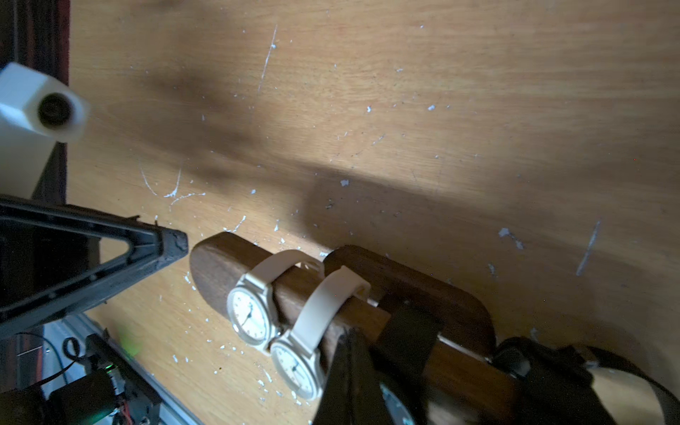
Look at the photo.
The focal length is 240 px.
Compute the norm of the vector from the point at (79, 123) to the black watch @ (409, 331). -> Around 228 millimetres.
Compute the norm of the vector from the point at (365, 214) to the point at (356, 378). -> Around 128 millimetres.
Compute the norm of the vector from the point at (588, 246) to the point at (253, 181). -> Around 257 millimetres.
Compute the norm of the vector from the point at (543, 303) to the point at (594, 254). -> Around 37 millimetres.
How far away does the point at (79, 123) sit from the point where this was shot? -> Around 154 millimetres.
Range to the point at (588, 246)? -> Around 135 millimetres.
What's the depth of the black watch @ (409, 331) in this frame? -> Around 100 millimetres.
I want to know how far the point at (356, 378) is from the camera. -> Around 71 millimetres.
